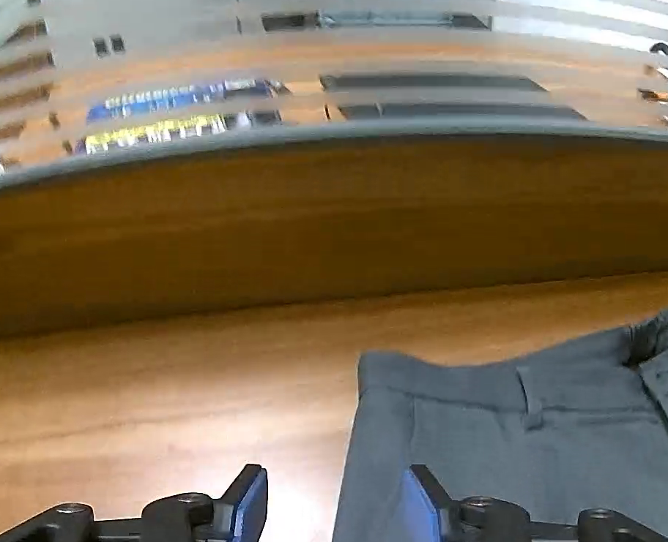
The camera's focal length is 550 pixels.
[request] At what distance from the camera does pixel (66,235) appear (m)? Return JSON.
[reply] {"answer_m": 0.352}
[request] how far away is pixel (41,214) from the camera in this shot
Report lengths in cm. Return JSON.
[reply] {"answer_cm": 34.0}
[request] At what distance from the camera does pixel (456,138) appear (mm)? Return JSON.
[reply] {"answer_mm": 346}
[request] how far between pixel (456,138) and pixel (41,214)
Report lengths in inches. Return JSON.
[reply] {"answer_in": 11.3}
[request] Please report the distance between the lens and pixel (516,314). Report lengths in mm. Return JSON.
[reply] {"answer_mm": 407}
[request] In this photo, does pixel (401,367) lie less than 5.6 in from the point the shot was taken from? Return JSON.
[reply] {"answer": false}
